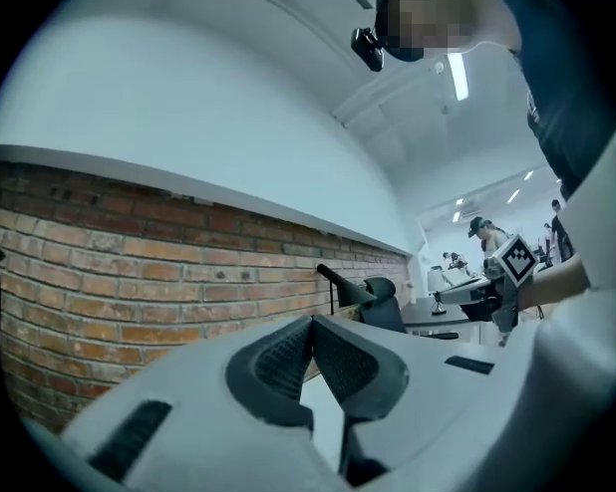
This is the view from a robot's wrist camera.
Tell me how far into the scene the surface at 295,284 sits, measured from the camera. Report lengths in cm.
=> The scene depth at the surface at 295,284 is 64 cm.
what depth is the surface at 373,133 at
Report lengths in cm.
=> In this image, the depth of the surface at 373,133 is roughly 184 cm.
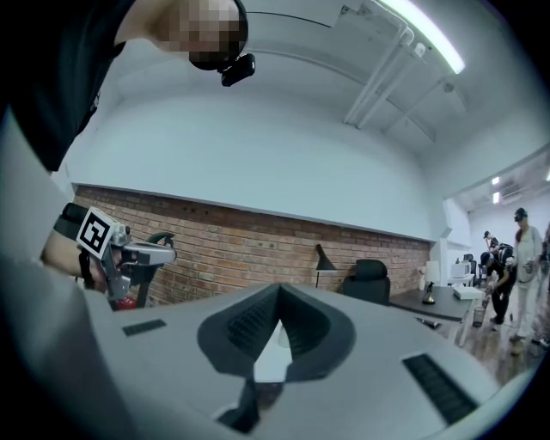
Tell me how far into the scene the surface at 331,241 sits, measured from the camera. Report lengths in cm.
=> The scene depth at the surface at 331,241 is 106 cm.
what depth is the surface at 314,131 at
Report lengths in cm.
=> In this image, the depth of the surface at 314,131 is roughly 120 cm.
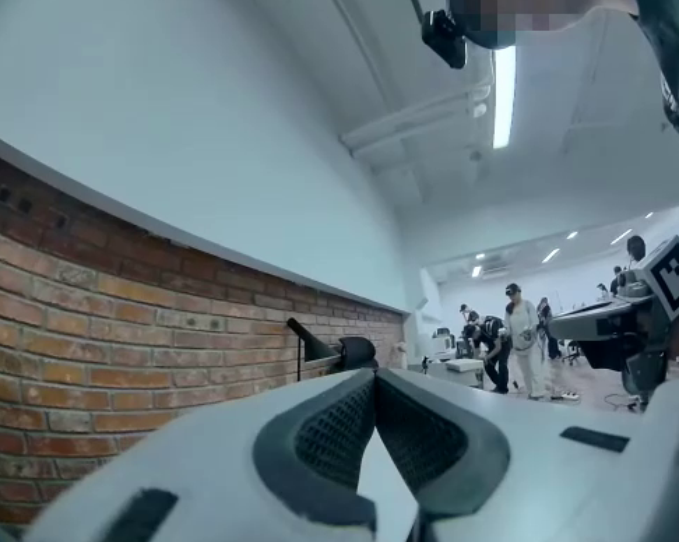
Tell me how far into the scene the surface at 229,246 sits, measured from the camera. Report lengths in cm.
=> The scene depth at the surface at 229,246 is 67 cm.
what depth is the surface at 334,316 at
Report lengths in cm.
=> In this image, the depth of the surface at 334,316 is roughly 138 cm.
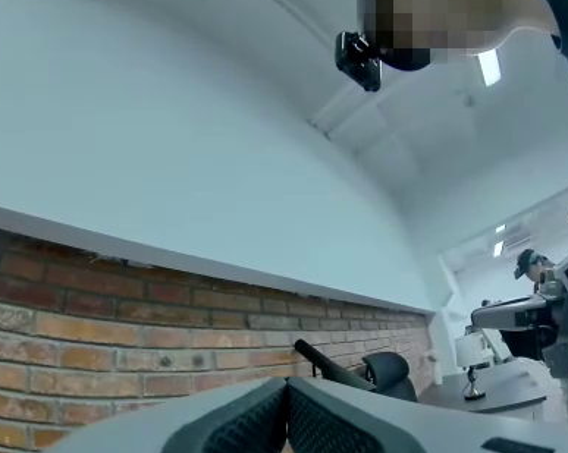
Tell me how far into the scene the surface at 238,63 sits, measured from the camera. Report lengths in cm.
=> The scene depth at the surface at 238,63 is 141 cm.
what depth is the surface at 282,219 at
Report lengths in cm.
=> In this image, the depth of the surface at 282,219 is roughly 81 cm.
